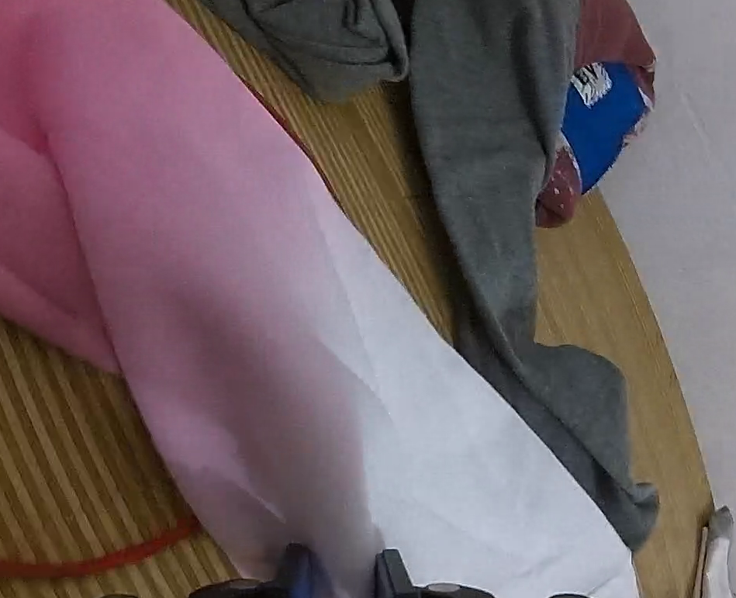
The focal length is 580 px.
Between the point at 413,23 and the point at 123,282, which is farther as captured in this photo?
the point at 413,23

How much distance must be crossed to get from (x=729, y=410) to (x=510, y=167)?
0.488 m

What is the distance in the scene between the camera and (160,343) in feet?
0.465

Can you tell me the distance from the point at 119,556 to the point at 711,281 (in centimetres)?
62.5

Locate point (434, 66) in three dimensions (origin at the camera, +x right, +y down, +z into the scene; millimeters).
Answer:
(35, -123, 286)

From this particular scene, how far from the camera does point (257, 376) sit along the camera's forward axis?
0.460ft

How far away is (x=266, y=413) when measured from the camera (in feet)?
0.455

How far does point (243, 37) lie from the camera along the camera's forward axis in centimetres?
24.0

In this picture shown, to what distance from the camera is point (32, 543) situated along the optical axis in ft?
0.392

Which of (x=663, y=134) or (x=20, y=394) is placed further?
(x=663, y=134)

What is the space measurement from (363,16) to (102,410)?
0.194 metres

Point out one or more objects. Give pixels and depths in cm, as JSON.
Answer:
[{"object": "crumpled grey garment", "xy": [474, 126], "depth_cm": 29.4}]

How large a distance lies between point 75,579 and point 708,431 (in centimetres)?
68.5

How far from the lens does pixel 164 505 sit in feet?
0.496

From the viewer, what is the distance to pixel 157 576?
14.0cm

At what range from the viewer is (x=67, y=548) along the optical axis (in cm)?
12.6

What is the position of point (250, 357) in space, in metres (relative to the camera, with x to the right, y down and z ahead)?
(-0.029, 0.014, 0.142)

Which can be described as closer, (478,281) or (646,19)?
(478,281)
